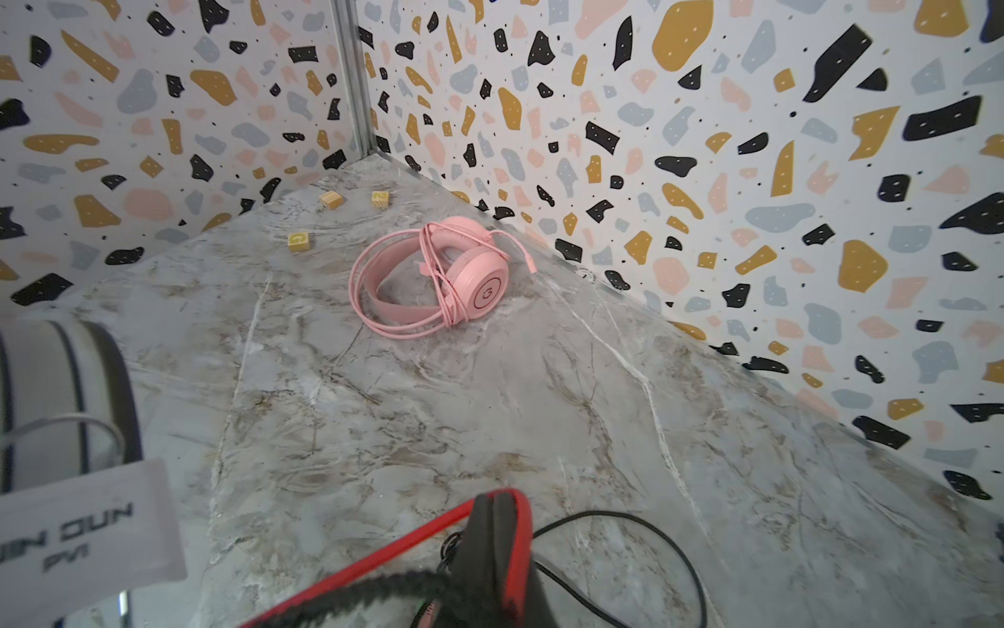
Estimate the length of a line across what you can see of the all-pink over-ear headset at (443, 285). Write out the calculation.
True span: about 15.3 cm
Edge pixels: (423, 226), (456, 323)
Span in the image = sqrt((456 - 423)^2 + (323 - 226)^2) = 102 px
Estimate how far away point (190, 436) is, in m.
0.393
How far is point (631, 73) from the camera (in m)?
0.445
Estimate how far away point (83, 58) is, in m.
0.452
